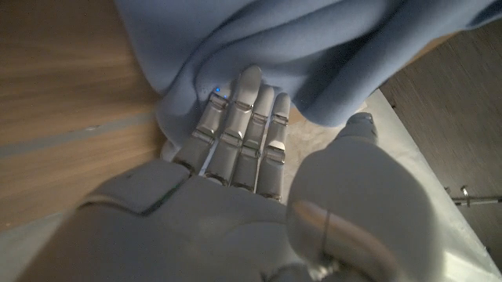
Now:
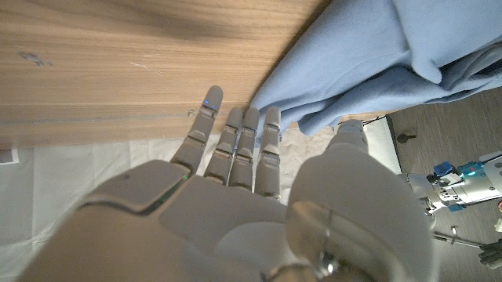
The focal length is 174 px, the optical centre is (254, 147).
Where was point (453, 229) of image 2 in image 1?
[464, 190]
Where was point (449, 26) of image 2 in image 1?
out of view
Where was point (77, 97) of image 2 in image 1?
out of view
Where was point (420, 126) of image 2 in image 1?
[395, 94]
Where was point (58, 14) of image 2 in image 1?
out of view
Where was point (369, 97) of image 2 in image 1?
out of view
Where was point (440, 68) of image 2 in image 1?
out of view
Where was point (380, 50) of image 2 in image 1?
out of view
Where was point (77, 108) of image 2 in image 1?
out of view
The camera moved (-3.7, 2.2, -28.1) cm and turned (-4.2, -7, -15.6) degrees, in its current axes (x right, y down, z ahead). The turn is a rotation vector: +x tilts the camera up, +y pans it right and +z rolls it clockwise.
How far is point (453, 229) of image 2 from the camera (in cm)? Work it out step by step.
In image 1: (464, 190)
Lens distortion: small, but non-square pixels can throw off triangulation
Estimated depth ≈ 143.2 cm
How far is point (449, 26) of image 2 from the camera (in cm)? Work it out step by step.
In image 1: out of view, so can't triangulate
Estimated depth ≈ 15.2 cm
